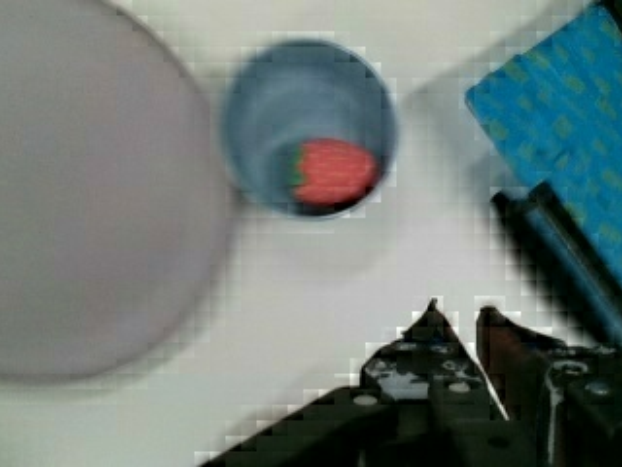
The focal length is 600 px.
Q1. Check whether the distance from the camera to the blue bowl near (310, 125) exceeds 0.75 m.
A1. nope

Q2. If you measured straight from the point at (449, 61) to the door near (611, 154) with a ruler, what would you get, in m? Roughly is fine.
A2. It comes to 0.12 m.

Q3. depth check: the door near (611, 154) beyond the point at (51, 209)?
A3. nope

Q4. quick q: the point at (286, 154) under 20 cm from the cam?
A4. nope

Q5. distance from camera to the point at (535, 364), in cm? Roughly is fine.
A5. Looks like 13 cm.

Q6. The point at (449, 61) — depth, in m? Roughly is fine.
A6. Estimated at 0.38 m.

